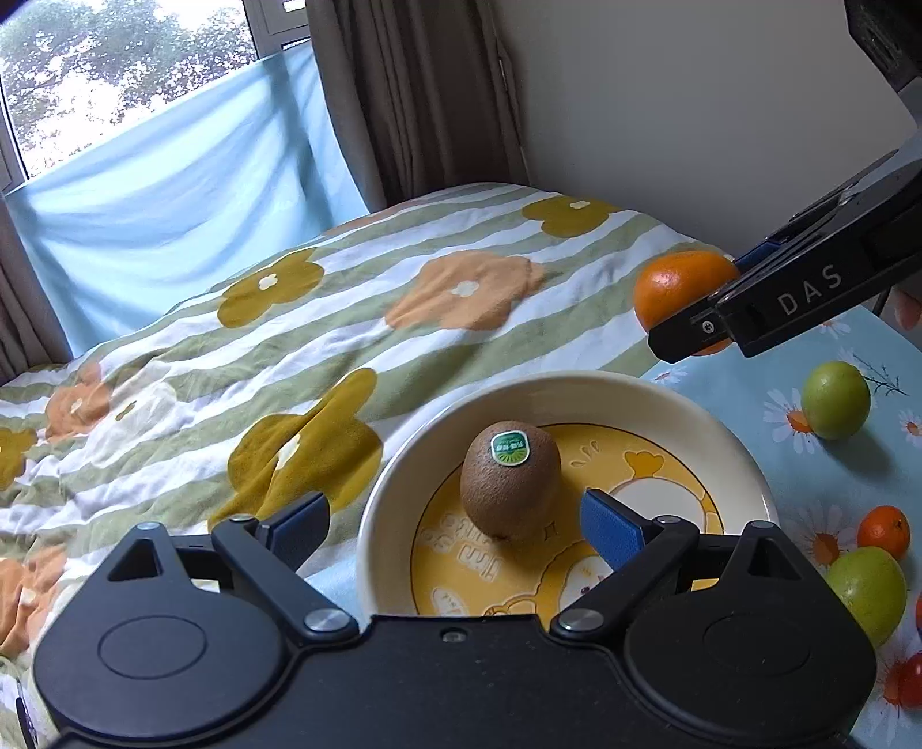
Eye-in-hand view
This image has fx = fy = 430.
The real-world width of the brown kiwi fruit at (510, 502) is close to 48 mm.
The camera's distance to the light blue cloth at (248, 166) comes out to 1086 mm.
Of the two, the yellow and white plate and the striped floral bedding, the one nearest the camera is the yellow and white plate.
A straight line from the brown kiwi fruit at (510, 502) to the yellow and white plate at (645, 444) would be 94 mm long.
